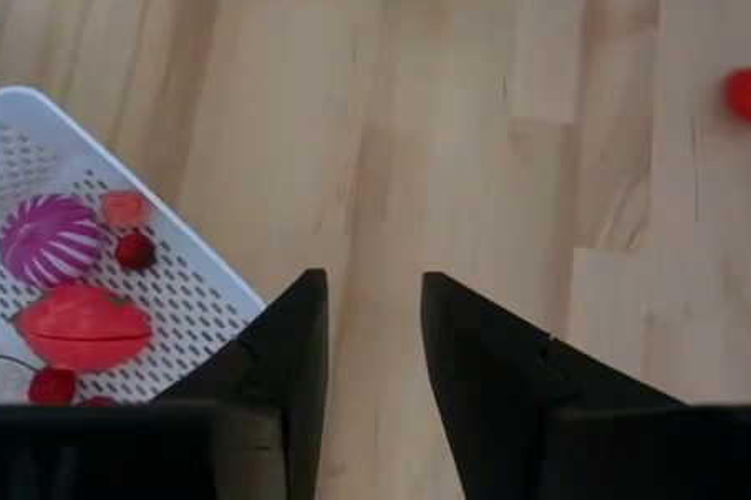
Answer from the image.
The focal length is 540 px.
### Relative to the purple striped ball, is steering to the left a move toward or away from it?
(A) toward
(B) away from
(A) toward

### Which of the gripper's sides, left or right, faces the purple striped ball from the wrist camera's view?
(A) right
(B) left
(B) left

